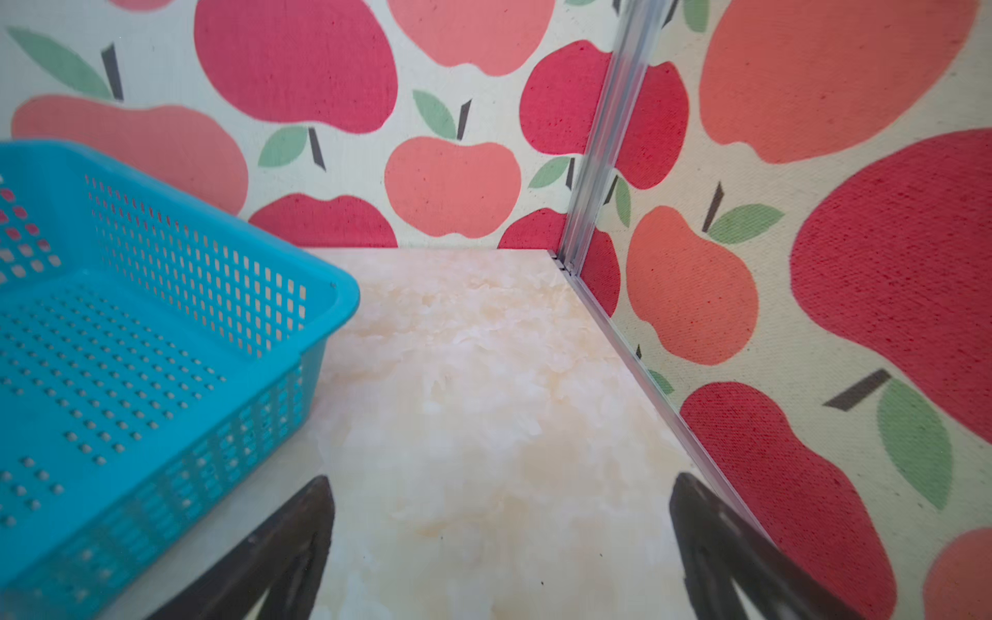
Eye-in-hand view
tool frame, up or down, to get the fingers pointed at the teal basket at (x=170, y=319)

down

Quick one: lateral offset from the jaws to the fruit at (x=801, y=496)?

0.239 m to the right

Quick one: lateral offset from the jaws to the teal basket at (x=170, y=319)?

0.282 m to the left

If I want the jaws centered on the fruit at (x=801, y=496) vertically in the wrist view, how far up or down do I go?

0.169 m down

